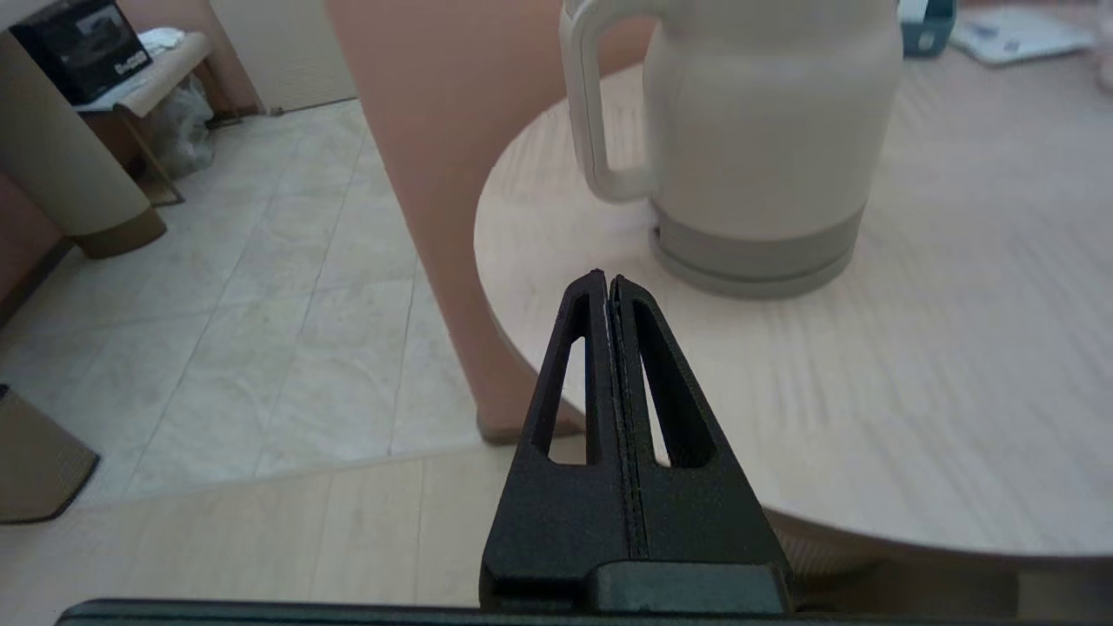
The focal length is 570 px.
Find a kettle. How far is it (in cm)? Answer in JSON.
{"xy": [770, 75], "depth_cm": 28.5}
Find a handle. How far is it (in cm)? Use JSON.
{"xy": [612, 185], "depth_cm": 35.8}
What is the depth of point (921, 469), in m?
0.28
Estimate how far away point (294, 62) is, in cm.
246.3
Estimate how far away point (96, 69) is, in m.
1.87
